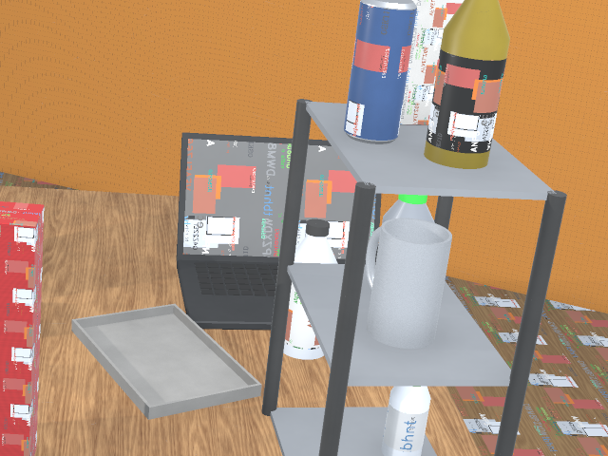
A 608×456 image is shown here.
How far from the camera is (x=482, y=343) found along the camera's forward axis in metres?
1.112

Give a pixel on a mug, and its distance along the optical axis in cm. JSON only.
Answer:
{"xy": [407, 281], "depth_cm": 105.7}

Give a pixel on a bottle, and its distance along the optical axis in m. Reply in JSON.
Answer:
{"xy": [406, 421], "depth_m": 1.216}

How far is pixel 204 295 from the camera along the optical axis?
157.2 centimetres

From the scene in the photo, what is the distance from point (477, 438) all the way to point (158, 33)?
5.664 feet

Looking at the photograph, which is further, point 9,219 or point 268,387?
point 268,387

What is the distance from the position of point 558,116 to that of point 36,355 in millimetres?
2401

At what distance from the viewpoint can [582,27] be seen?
315.8 centimetres

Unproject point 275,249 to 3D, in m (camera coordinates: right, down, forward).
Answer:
(-0.043, 0.033, 1.710)

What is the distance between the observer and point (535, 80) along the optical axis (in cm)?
324.7

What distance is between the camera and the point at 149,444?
1.226 metres

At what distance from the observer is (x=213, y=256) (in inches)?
66.57

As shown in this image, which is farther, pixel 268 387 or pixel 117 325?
pixel 117 325

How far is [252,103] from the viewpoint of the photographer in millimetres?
3563

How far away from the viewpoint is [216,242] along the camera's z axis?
1.690 meters

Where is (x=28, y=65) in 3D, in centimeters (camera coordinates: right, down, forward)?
(-93.8, -55.4, 379.1)

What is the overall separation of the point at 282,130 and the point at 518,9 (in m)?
0.832

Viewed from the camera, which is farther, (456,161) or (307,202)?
(307,202)

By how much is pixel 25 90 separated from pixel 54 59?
0.170m
